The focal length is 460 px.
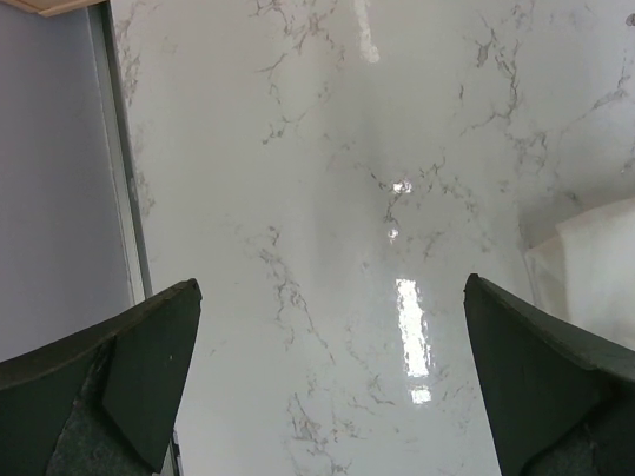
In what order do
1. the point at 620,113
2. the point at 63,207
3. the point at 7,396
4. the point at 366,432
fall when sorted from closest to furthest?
the point at 7,396
the point at 620,113
the point at 366,432
the point at 63,207

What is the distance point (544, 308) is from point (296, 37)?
0.669 ft

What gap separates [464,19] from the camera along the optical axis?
0.773 ft

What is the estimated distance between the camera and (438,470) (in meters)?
0.27

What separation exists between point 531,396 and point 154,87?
0.27 m

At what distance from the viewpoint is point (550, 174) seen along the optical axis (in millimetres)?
235

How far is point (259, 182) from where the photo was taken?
0.913ft

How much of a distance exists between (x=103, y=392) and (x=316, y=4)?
9.20 inches

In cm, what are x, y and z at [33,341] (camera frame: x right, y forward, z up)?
(-17.2, 28.5, -6.3)

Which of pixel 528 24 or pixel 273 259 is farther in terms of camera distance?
pixel 273 259

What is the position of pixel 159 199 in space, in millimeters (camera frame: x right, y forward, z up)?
(-101, 298, 24)

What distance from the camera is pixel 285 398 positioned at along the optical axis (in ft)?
0.97

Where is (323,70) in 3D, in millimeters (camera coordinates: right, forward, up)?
(3, 259, 95)

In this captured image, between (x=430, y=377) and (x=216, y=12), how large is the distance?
0.25 metres

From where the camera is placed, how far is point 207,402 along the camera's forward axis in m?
0.31

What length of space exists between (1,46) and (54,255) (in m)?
0.13

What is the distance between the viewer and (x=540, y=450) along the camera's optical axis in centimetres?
9.3

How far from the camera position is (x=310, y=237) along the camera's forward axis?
275mm

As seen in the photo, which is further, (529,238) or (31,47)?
(31,47)

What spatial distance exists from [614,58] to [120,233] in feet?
1.11

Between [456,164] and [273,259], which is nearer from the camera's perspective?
[456,164]

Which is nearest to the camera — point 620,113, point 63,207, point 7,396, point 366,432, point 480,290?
point 7,396

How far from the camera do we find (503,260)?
0.25m
